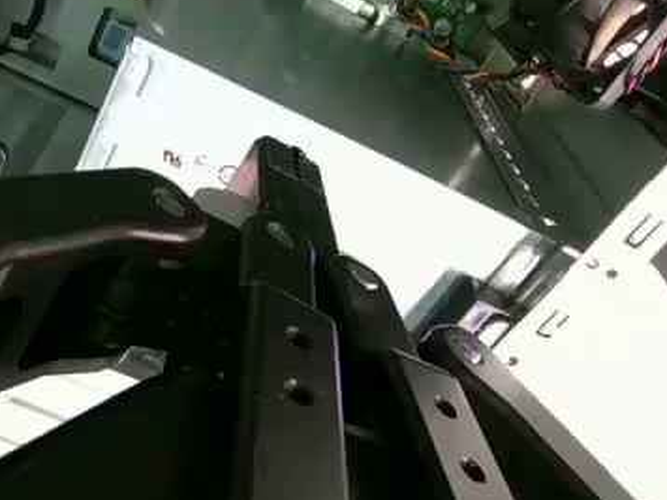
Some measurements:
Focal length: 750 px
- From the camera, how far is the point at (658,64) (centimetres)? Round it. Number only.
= 21
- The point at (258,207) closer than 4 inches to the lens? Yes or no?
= no
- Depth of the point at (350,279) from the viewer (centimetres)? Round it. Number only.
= 13
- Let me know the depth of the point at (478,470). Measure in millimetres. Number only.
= 89
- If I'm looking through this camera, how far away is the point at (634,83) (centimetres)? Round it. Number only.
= 20
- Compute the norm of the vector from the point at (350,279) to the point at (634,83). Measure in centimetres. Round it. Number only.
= 12
